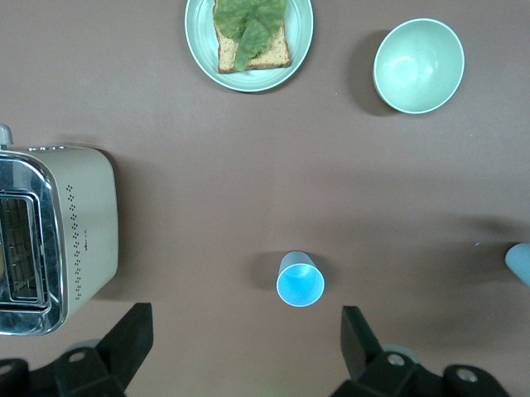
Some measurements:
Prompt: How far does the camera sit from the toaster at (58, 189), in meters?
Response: 0.403

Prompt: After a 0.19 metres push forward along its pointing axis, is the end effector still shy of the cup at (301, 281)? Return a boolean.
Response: true

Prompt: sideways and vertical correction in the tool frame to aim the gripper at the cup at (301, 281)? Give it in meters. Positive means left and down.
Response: [-0.071, 0.120]

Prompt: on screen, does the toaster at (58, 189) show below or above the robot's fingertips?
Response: above

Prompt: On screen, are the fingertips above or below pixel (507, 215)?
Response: below

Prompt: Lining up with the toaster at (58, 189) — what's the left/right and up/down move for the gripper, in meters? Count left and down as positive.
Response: [0.255, -0.057]

